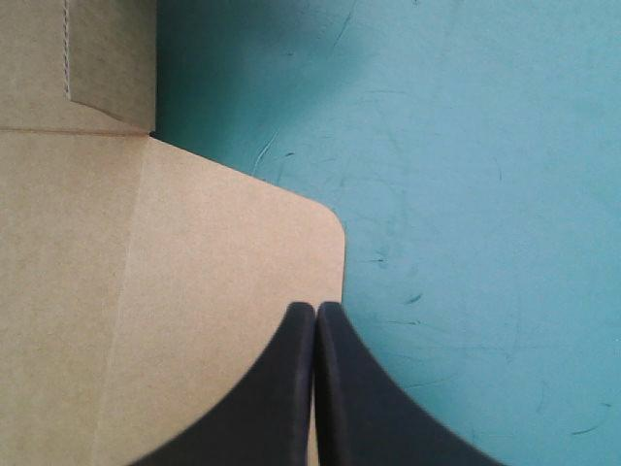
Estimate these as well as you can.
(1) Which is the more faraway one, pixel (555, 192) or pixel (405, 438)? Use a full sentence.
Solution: Of the pair pixel (555, 192) and pixel (405, 438), the one farther out is pixel (555, 192).
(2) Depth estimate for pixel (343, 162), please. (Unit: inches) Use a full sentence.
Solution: The depth of pixel (343, 162) is 9.3 inches.
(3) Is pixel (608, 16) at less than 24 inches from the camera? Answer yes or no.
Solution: yes
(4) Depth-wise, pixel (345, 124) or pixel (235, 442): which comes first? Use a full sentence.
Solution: Checking pixel (345, 124) against pixel (235, 442), the one with less depth is pixel (235, 442).
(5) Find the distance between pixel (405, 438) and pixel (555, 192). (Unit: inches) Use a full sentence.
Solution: The vector from pixel (405, 438) to pixel (555, 192) has a length of 7.6 inches.
